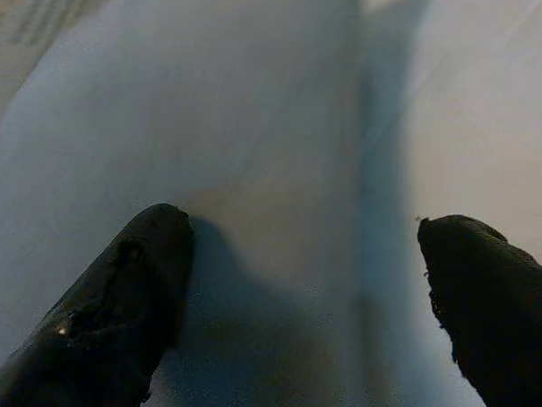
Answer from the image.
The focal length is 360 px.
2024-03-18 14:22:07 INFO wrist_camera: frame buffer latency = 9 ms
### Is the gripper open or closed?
It is open.

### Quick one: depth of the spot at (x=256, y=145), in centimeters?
11.8cm

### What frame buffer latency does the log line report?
9 ms

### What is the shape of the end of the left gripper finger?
Rounded and blunt.

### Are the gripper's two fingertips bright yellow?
No, they are black.

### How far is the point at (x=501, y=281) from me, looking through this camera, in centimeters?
6.9cm

